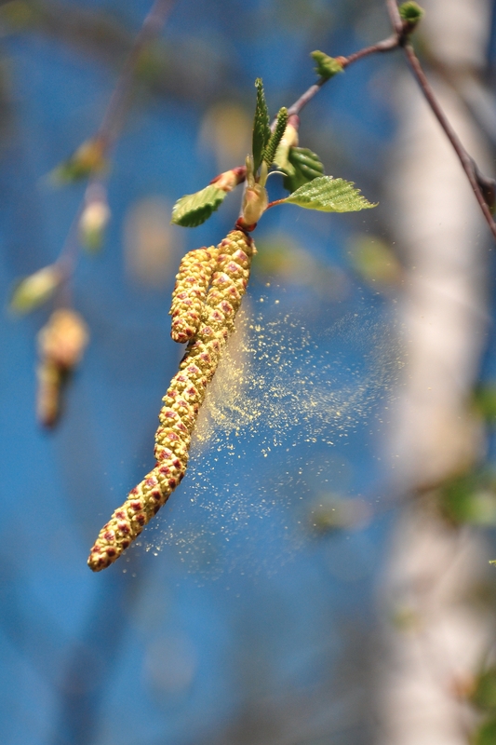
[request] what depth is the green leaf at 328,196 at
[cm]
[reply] ~14.5 centimetres
